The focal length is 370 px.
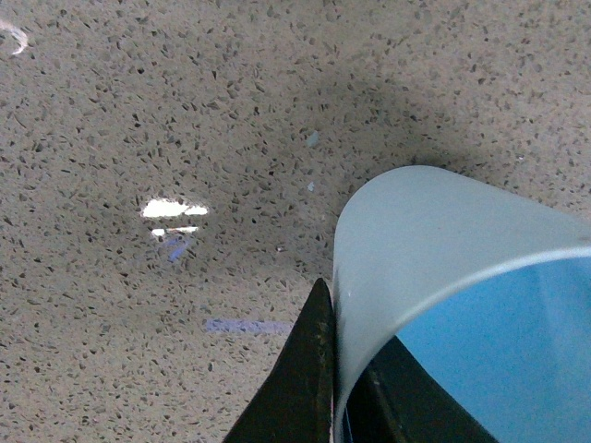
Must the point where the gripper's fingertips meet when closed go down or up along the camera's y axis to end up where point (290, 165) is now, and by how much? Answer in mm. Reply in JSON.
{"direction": "up", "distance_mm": 41}

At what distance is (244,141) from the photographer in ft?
0.43

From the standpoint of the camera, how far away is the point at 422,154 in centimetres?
14.1

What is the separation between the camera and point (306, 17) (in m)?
0.12

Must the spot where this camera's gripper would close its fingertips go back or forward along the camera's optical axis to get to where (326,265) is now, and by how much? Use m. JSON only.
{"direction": "forward", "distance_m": 0.048}

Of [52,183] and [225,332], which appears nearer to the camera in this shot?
[52,183]

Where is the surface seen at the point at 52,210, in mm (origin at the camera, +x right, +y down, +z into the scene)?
(-86, -6, 130)

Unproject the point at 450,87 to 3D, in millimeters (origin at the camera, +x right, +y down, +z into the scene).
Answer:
(57, -51, 135)

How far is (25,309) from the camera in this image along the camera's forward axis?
5.43 inches

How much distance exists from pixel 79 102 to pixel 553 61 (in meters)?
0.17

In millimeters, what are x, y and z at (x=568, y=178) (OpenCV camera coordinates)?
(113, -20, 152)

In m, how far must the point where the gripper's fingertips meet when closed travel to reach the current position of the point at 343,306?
0.02

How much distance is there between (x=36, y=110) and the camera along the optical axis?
0.12 metres

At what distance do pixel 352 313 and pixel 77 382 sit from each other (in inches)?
5.21

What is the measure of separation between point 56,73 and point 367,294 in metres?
0.12

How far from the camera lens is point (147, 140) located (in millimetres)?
127

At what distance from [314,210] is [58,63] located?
0.324 ft

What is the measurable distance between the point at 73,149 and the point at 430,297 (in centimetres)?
12.4

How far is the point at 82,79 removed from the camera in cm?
12.0

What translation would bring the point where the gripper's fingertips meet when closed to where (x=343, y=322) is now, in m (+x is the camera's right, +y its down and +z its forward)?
(0.000, 0.002, -0.024)

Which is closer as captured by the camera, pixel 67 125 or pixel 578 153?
pixel 67 125

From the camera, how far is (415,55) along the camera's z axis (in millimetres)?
131

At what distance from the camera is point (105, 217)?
0.13 meters

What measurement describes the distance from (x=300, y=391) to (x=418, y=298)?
0.084 feet

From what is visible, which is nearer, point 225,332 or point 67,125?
point 67,125
